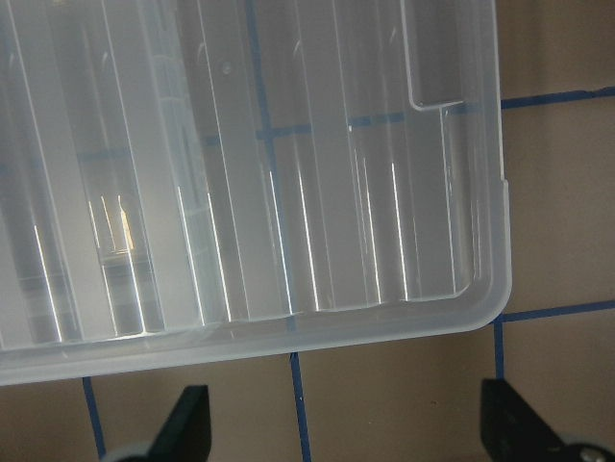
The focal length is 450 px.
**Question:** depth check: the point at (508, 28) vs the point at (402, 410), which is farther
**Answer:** The point at (402, 410).

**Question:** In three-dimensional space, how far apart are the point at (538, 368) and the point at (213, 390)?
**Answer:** Approx. 38.7 centimetres.

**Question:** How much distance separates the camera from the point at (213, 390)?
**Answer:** Approx. 52.9 centimetres.

